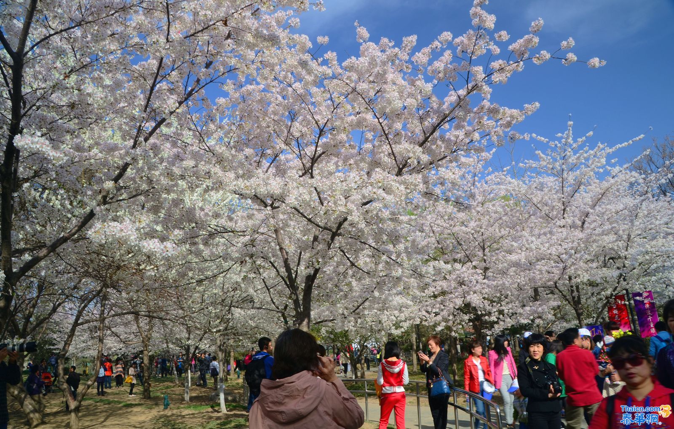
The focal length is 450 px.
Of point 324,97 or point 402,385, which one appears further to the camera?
point 324,97

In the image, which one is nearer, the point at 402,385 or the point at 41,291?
the point at 402,385

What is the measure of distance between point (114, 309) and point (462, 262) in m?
13.6

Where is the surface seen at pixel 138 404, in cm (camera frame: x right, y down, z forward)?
(-873, 838, 1992)

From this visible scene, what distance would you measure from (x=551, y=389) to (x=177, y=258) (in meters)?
6.71

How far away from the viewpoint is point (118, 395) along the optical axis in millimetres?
25891

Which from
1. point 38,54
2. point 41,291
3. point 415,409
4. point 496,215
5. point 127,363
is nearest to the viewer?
point 38,54

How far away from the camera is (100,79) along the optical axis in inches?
254

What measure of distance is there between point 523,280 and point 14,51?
613 inches

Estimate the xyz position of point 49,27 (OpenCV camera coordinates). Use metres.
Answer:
(-3.75, -2.45, 5.91)

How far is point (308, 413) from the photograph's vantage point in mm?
2500

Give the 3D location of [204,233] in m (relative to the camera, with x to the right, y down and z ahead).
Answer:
(-2.73, 0.39, 9.34)

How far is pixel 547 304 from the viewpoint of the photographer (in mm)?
16141

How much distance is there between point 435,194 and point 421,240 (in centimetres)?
883

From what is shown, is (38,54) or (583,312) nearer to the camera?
(38,54)

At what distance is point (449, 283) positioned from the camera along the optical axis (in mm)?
16625

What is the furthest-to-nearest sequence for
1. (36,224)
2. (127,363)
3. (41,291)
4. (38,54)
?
1. (127,363)
2. (41,291)
3. (36,224)
4. (38,54)

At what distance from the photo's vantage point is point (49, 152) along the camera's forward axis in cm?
519

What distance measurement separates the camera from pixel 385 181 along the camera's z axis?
7.62 meters

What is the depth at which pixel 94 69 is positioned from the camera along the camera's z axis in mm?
6555

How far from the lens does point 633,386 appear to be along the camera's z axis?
8.66 ft

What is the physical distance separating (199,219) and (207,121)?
1.94 m

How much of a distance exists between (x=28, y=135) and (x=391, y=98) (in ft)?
17.7
